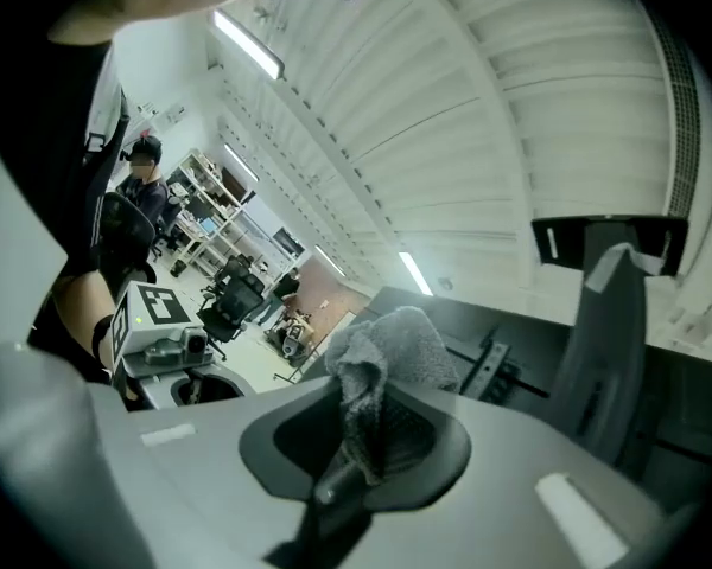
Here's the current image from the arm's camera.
Prompt: Can you tell how far point (x=324, y=177) is from the camera? [cm]
Response: About 258 cm.

Prompt: Can you tell how far point (x=442, y=232) is from the camera? [cm]
Response: About 186 cm.

Prompt: Can you tell how far point (x=343, y=196) is from the camera? [cm]
Response: About 269 cm.

Prompt: Can you tell how far point (x=332, y=177) is from the camera? [cm]
Response: About 244 cm.

Prompt: Can you tell how far point (x=229, y=222) is from the camera? [cm]
Response: About 376 cm.

Prompt: Can you tell how far point (x=471, y=187) is from the camera? [cm]
Response: About 120 cm.

